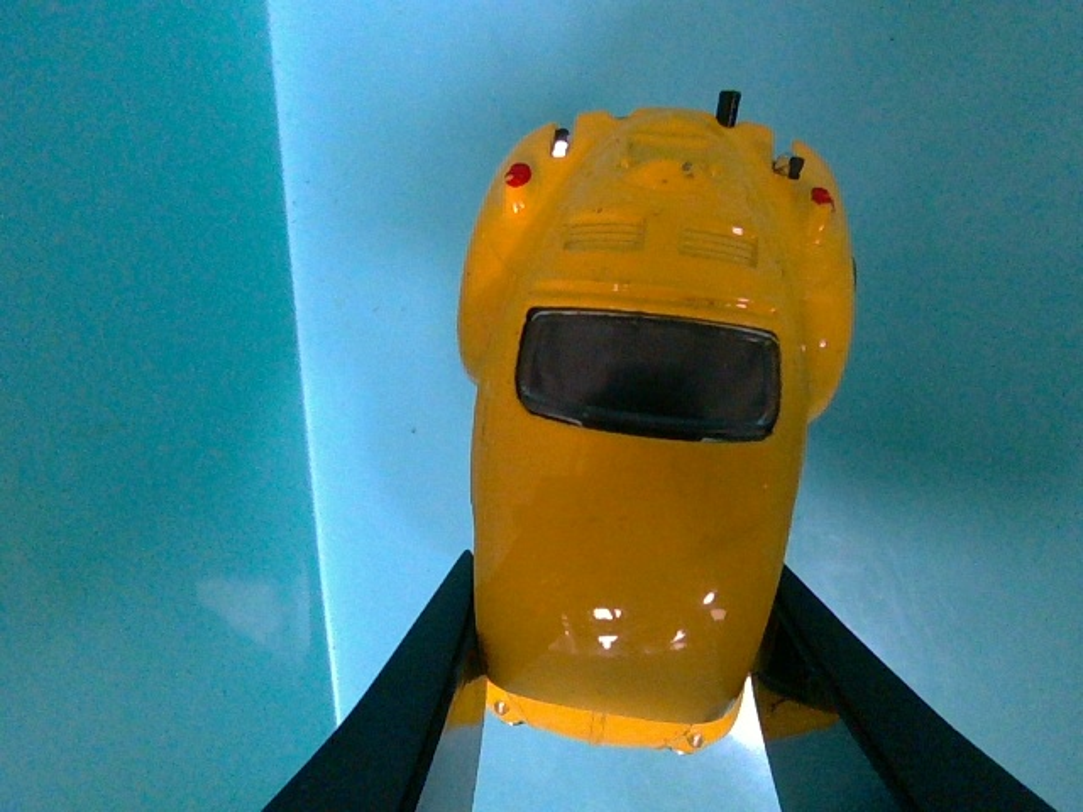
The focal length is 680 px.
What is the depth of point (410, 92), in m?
0.143
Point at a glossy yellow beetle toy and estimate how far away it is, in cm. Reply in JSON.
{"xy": [655, 308], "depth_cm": 6.8}
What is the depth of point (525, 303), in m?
0.072
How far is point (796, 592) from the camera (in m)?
0.083
